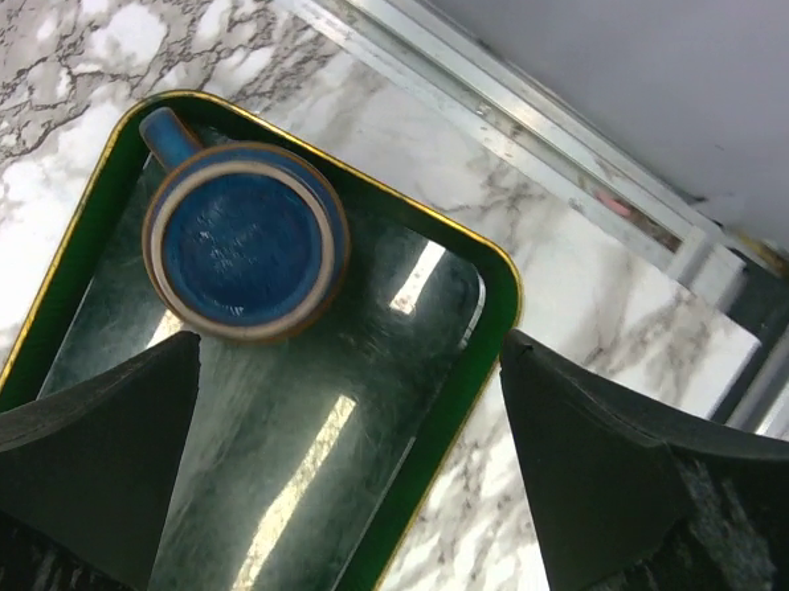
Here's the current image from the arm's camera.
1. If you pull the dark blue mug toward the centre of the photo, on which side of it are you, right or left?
Right
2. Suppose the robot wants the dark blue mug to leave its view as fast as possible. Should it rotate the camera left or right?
Right
